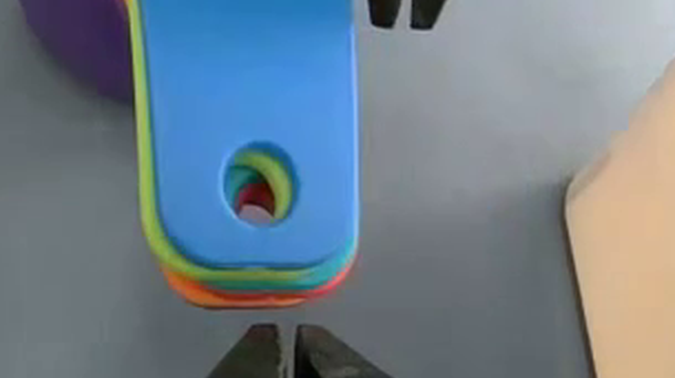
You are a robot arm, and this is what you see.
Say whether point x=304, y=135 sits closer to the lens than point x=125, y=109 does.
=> yes
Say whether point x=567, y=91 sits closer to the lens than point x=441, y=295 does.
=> no
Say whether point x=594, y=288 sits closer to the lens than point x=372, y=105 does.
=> yes
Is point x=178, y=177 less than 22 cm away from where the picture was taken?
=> yes
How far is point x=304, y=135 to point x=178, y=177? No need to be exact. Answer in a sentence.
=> It's about 2 cm.
